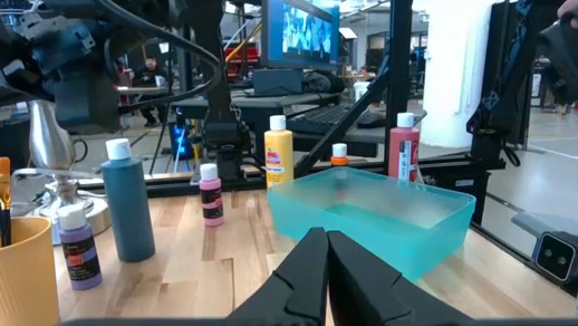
**Question:** Measure pixel (8, 35) to pixel (146, 243), straight line. Measure in inches. Use a full sentence.
**Answer:** Pixel (8, 35) and pixel (146, 243) sit about 11.5 inches from each other.

**Question:** Camera distance of pixel (79, 296)? Measure in inches. Use a full sentence.
**Answer:** The distance between the lens and pixel (79, 296) is 16.7 inches.

**Question:** Tell me the distance between the camera and pixel (146, 243). Measure in inches. Use a full sentence.
**Answer:** The range from the camera to pixel (146, 243) is 19.6 inches.

**Question:** Estimate depth: pixel (45, 151). Measure in inches. Use a full sentence.
**Answer:** From the lens, pixel (45, 151) is about 20.9 inches away.

**Question:** Who's closer to the camera, pixel (397, 243) or pixel (129, 243)? Use a full sentence.
**Answer:** Of pixel (397, 243) and pixel (129, 243), the shallower in depth is pixel (397, 243).

